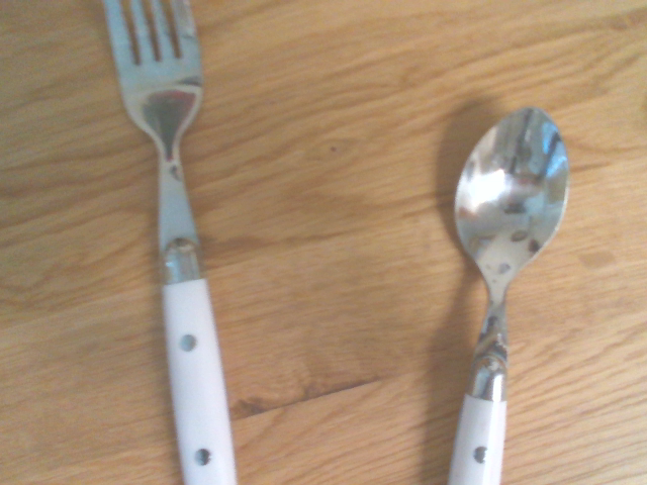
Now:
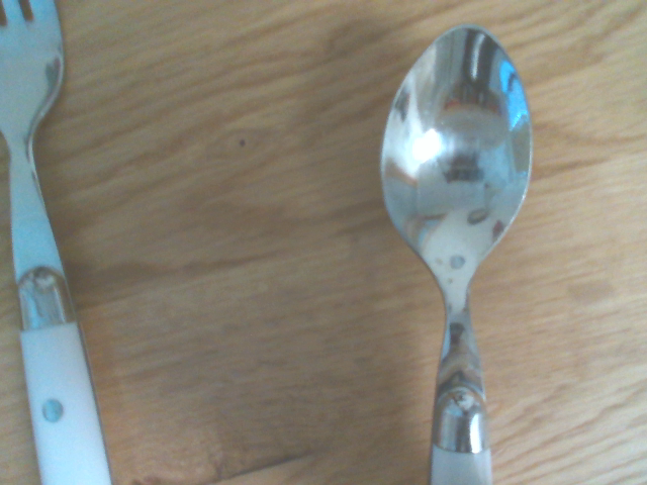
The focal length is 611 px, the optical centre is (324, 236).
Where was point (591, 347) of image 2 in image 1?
[597, 303]
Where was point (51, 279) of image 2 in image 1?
[189, 247]
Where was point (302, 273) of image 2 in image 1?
[375, 246]
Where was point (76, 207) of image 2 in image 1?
[202, 194]
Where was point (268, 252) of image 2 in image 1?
[349, 229]
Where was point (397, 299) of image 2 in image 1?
[448, 267]
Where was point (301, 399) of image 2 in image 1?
[374, 343]
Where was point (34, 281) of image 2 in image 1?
[177, 248]
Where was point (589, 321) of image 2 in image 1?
[595, 284]
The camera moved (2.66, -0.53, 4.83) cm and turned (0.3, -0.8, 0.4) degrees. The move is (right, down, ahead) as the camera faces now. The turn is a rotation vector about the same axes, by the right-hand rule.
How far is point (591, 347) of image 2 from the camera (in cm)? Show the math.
Match in image 1: (597, 303)
Lens distortion: small
With the camera's turn undone = (597, 303) rotated by (-0.3, 0.8, -0.4) degrees = (608, 305)
Parallax in y = 305 - 347 = -42 px
Pixels from centre = 305 - 236 = 69 px
Depth = (focal length * move down - pixels from centre * move ahead) / parallax = (611 * (-0.53) - 69 * 4.83) / (-42) = (-323.83 - 333.27) / (-42) = -657.1 / (-42) = 15.6 cm
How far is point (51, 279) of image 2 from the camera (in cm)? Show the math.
Match in image 1: (189, 247)
Lens distortion: small
With the camera's turn undone = (189, 247) rotated by (-0.3, 0.8, -0.4) degrees = (198, 251)
Parallax in x = 198 - 51 = 147 px
Pixels from centre = 198 - 324 = -126 px
Depth = (focal length * move right - pixels from centre * move ahead) / parallax = (611 * 2.66 - (-126) * 4.83) / 147 = (1625.26 - (-608.58)) / 147 = 2233.84 / 147 = 15.2 cm
